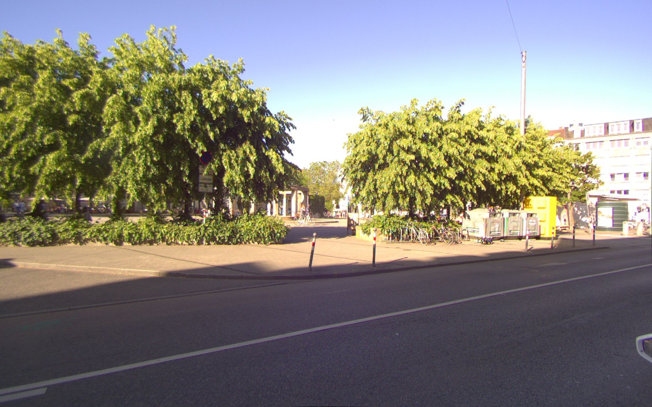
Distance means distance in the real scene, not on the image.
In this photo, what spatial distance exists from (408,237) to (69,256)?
13.1m

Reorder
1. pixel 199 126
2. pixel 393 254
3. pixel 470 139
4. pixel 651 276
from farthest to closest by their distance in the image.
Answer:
pixel 470 139
pixel 199 126
pixel 393 254
pixel 651 276

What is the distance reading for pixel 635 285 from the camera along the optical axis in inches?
268

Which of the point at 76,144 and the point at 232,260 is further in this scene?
the point at 76,144

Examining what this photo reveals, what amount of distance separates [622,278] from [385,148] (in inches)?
405

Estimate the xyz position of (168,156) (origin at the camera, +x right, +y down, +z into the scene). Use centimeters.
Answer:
(-589, -175, 1235)

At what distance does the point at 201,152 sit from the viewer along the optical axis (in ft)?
44.1

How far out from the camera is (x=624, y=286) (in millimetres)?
6739

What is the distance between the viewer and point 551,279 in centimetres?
748

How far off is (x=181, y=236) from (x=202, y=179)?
2.32m

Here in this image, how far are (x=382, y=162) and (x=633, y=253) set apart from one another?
1052cm

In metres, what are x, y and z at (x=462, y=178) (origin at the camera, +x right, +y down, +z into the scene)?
(7.12, -1.38, 17.78)

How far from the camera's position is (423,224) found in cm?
1678

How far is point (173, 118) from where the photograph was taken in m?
11.9

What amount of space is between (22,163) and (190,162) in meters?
5.44

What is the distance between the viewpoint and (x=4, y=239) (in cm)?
1185

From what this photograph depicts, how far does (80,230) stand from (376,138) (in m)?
13.4

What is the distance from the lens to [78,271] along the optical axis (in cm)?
809

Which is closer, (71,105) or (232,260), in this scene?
(232,260)

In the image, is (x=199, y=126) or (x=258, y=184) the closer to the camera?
(x=199, y=126)

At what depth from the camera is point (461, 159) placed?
16878mm

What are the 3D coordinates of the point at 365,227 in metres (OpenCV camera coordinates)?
(1.84, 1.03, 16.43)

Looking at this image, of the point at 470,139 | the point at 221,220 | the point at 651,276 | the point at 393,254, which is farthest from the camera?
the point at 470,139
